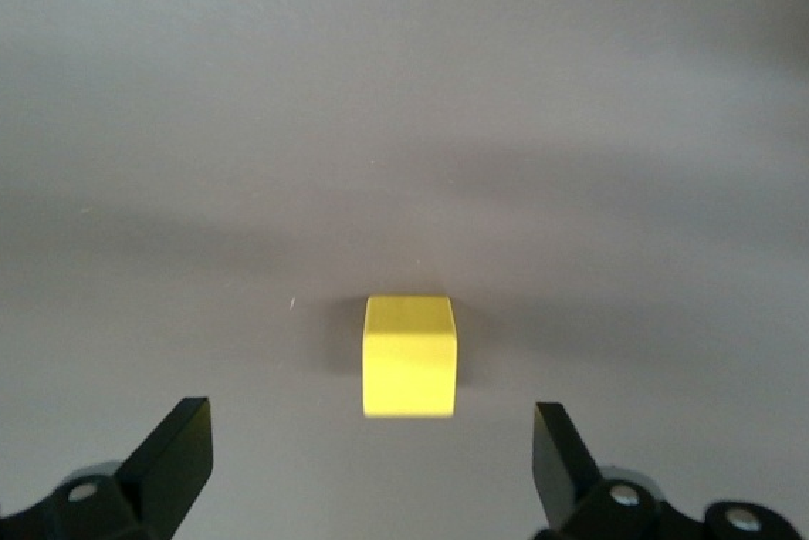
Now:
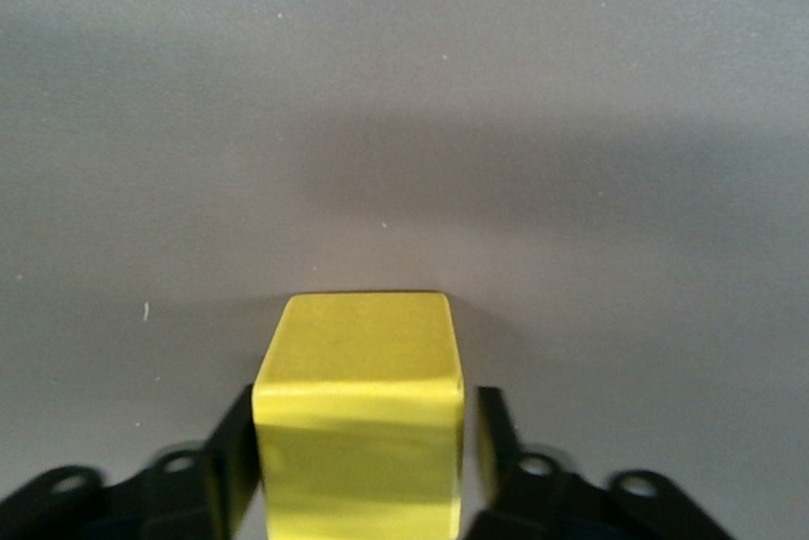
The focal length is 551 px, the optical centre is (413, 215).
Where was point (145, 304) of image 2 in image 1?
[291, 300]
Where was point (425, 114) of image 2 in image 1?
[440, 207]
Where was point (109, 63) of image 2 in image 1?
[286, 180]
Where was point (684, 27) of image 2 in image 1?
[568, 168]
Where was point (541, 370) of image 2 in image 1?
[499, 339]
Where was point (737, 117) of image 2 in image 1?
[596, 210]
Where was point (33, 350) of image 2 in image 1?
[228, 323]
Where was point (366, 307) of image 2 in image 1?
[408, 303]
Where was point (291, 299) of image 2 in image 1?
[368, 298]
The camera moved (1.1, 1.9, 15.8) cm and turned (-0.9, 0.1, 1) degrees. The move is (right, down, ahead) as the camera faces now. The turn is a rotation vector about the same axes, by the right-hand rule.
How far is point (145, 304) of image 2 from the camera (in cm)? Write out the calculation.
Match in image 1: (291, 300)
Lens distortion: small
With the camera's turn undone = (291, 300) rotated by (0.9, -0.1, -1) degrees = (292, 293)
Disparity in x = 292 - 145 = 147 px
Pixels from centre = 292 - 413 = -121 px
Depth = (focal length · move right - pixels from centre · move ahead) / disparity = (551 · 1.1 - (-121) · 15.8) / 147 = (606.1 - (-1911.8)) / 147 = 2517.9 / 147 = 17.1 cm
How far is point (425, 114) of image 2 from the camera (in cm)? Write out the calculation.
Match in image 1: (440, 207)
Lens distortion: small
With the camera's turn undone = (440, 207) rotated by (0.9, -0.1, -1) degrees = (439, 198)
Disparity in y = 198 - 114 = 84 px
Pixels from centre = 198 - 215 = -17 px
Depth = (focal length · move down - pixels from centre · move ahead) / disparity = (551 · 1.9 - (-17) · 15.8) / 84 = (1046.9 - (-268.6)) / 84 = 1315.5 / 84 = 15.7 cm
